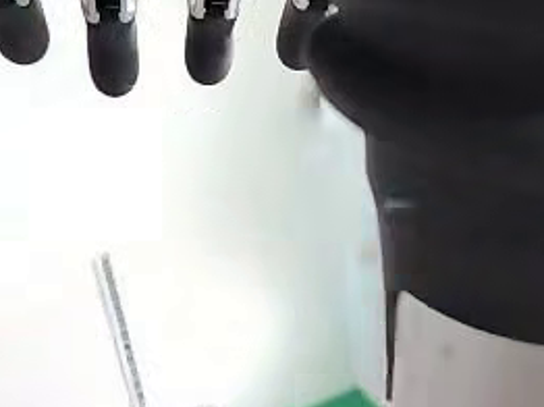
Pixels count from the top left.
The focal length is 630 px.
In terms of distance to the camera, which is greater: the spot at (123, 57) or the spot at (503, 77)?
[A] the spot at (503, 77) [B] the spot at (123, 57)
[B]
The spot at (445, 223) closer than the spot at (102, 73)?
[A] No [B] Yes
[B]
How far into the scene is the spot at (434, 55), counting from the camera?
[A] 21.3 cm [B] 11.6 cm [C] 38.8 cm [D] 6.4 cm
[D]
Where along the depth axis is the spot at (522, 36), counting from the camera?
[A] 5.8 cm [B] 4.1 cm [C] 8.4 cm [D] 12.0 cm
[A]
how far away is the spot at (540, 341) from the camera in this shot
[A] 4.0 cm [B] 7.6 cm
[B]
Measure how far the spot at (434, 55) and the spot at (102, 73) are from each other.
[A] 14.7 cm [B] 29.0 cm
[A]
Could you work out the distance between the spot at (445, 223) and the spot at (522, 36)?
2.3 cm
